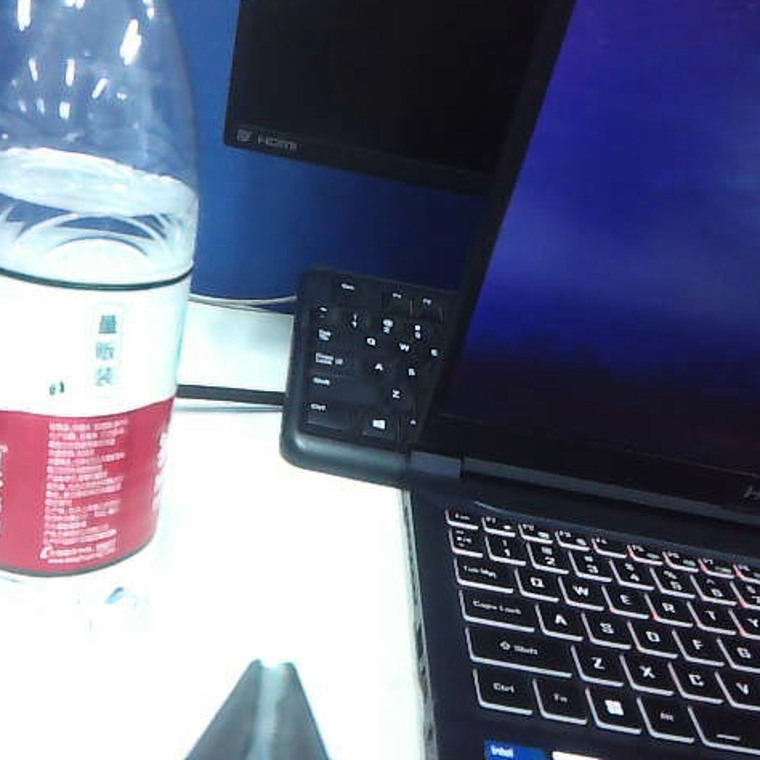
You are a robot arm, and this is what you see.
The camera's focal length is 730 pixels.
**Question:** Looking at this frame, should the TCP go left to align with the keyboard at pixel (669, 646)? (Y/N)
**Answer:** N

**Question:** how far forward must the claw go to be level with the keyboard at pixel (669, 646)
**Answer:** 13 centimeters

**Question:** How far forward must the end effector still travel before its fingertips draw level with the laptop?
**Answer:** 22 centimeters

**Question:** Give me the side offset to the laptop, measured from the fingertips.
**Answer:** Right by 13 centimeters

